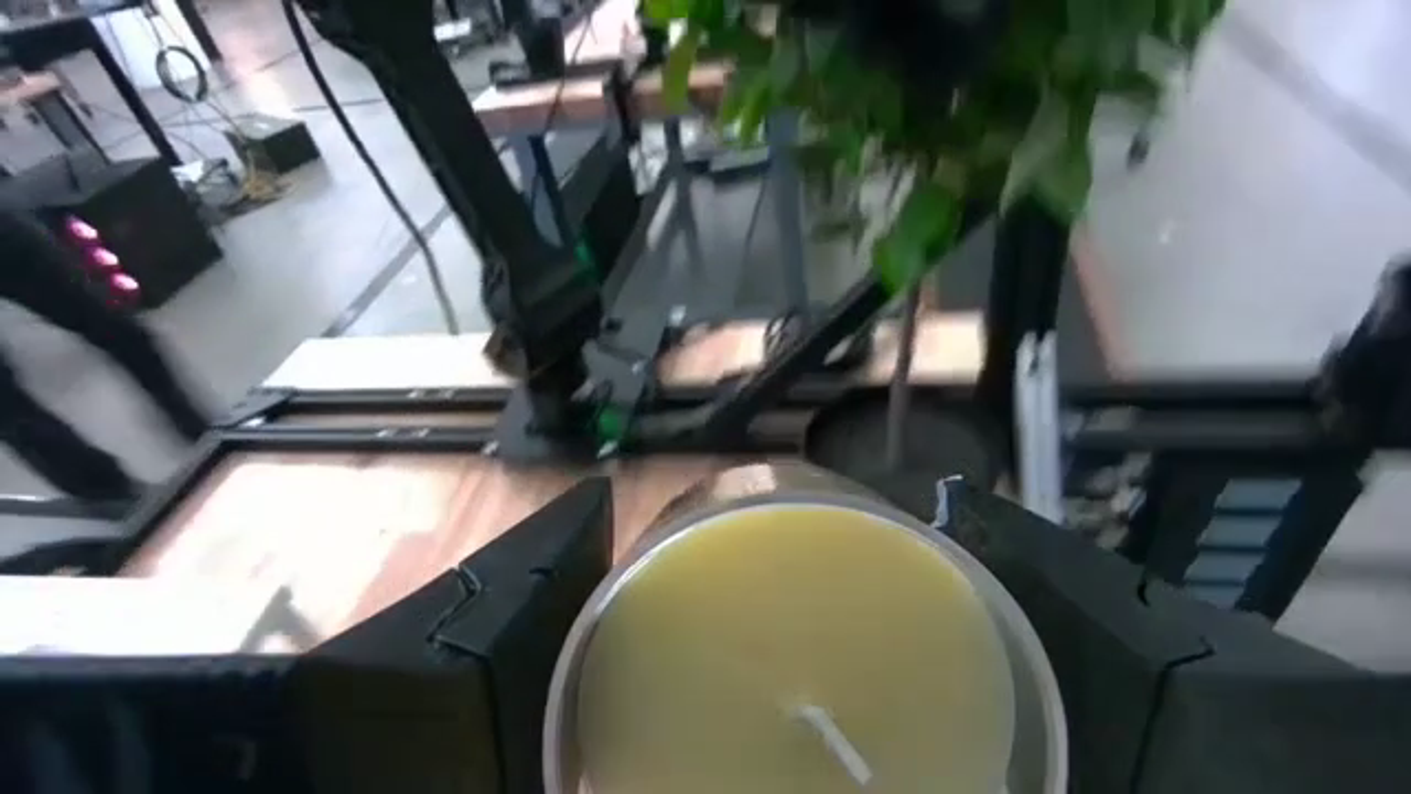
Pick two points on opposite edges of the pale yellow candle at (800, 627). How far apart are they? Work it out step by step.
Actual size ≈ 4.5 cm
Opposite edges: (574, 627), (1032, 627)
Size in pixels = 1032 - 574 = 458 px
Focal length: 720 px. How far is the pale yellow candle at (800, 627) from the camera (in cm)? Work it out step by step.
Distance from the camera = focal length · actual size / size in pixels = 720 · 4.5 / 458 = 7.1 cm
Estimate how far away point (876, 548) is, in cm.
7.0
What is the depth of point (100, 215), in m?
2.83
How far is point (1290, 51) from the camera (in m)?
3.20
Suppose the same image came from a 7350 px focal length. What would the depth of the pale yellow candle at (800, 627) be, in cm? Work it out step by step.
Distance from the camera = focal length · actual size / size in pixels = 7350 · 4.5 / 458 = 72.2 cm
